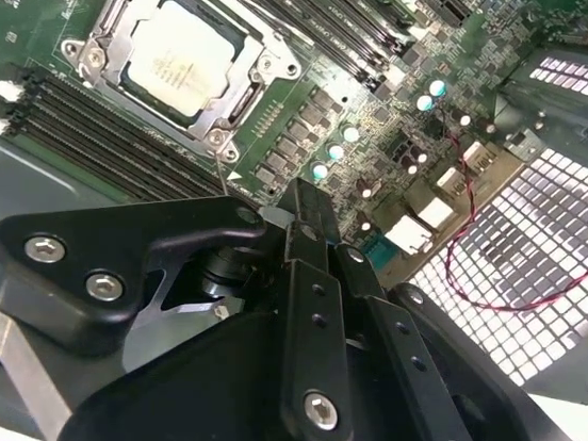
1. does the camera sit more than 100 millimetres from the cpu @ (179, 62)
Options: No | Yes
Yes
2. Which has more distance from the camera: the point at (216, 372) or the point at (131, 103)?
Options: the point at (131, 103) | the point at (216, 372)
the point at (131, 103)
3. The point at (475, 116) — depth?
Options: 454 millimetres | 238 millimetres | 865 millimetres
238 millimetres
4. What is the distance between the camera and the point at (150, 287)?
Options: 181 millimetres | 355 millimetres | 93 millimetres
93 millimetres
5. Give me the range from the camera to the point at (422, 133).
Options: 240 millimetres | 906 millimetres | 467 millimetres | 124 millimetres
240 millimetres
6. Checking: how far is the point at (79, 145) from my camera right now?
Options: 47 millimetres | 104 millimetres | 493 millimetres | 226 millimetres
226 millimetres
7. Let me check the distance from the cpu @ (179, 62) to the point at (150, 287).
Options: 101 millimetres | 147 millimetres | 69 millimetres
147 millimetres
